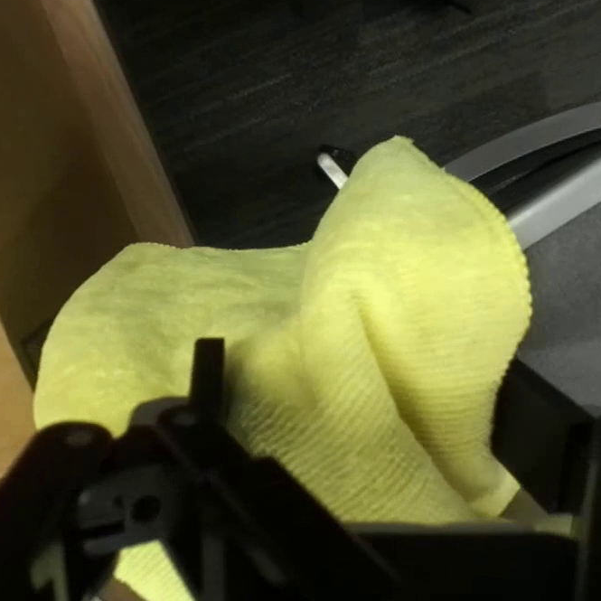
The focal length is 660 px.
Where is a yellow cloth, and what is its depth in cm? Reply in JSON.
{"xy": [370, 317], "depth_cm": 14.0}
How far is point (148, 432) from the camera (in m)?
0.13
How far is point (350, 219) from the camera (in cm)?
15.1
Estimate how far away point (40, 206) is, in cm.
32.7
